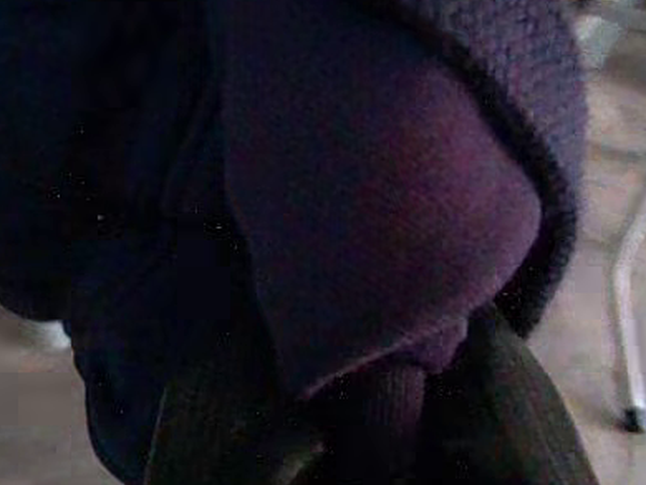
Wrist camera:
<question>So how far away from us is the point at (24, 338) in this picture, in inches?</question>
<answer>35.9in</answer>
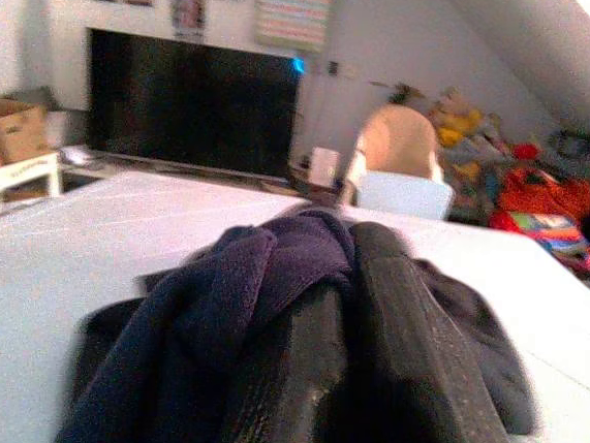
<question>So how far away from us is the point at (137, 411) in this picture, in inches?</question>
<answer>2.8in</answer>
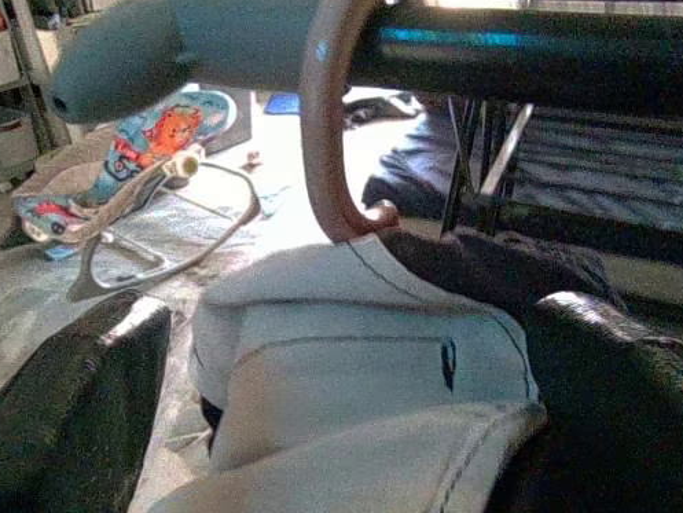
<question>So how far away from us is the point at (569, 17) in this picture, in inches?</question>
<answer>4.4in</answer>
